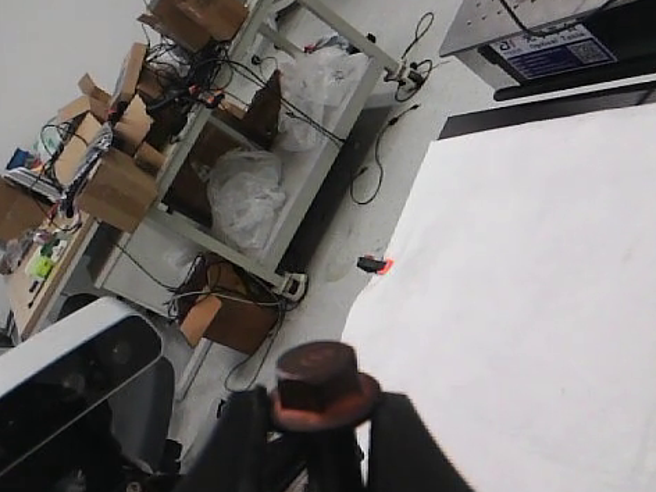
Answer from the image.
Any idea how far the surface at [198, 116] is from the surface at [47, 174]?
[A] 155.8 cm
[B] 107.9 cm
[B]

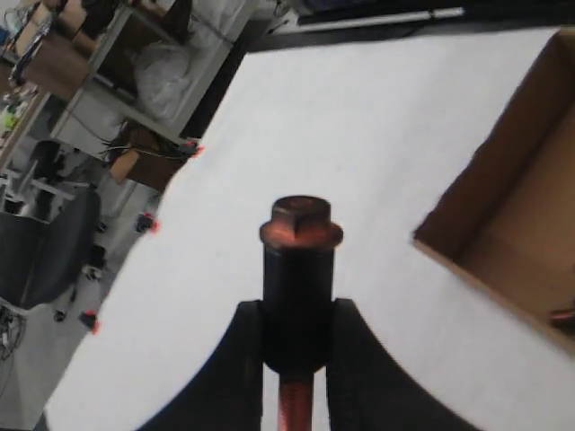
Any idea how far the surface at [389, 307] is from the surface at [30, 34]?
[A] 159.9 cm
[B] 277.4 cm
[B]

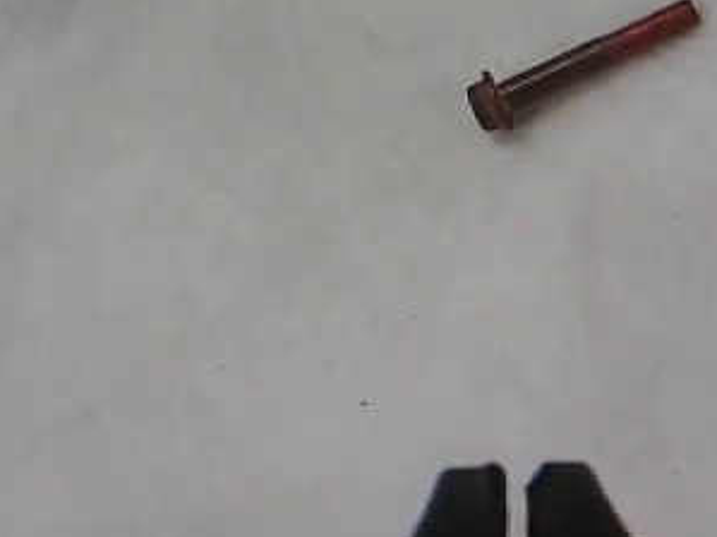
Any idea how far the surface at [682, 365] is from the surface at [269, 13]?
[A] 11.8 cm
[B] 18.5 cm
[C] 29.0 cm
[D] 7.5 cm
[B]

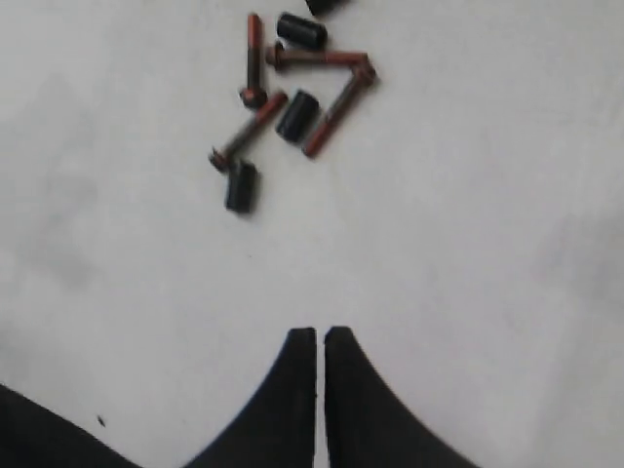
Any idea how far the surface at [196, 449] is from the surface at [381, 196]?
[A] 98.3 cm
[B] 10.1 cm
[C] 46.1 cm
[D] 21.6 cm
[D]

